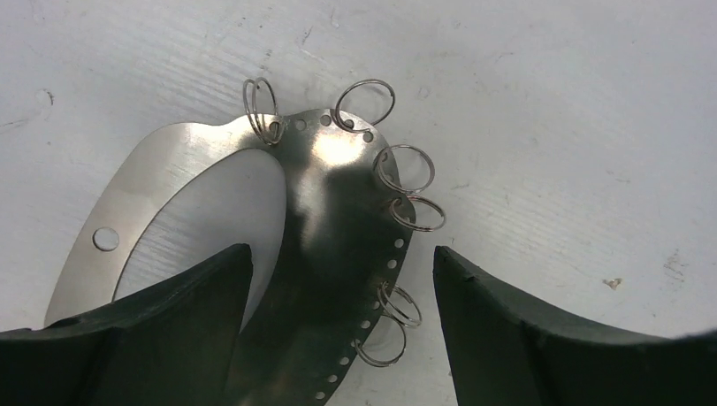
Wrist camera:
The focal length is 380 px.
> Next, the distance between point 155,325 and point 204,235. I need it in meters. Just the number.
0.071
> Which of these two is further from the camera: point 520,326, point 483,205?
point 483,205
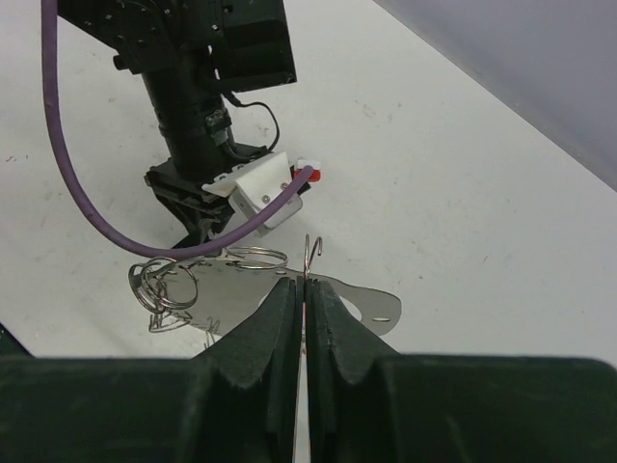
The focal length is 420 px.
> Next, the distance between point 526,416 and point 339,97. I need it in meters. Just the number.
0.606
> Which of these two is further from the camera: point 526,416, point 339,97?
point 339,97
